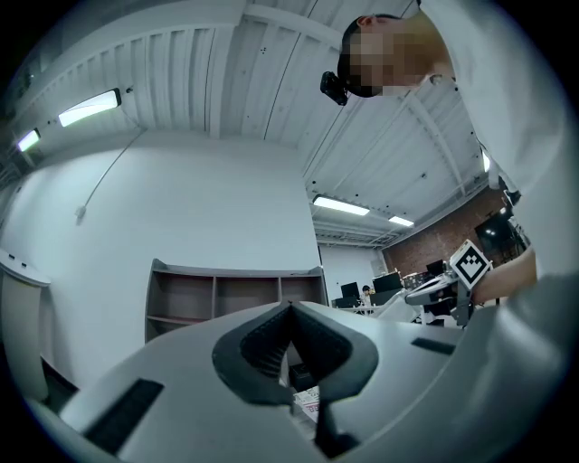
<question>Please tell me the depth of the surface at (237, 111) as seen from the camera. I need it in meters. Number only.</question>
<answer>1.191</answer>
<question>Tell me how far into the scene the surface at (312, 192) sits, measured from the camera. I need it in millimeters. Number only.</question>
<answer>2510</answer>
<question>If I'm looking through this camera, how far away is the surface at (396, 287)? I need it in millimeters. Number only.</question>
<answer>2029</answer>
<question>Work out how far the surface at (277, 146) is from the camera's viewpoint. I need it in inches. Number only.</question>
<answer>60.9</answer>
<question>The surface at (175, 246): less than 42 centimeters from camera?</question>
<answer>No.</answer>
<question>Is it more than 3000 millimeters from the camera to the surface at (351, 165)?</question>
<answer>No.</answer>
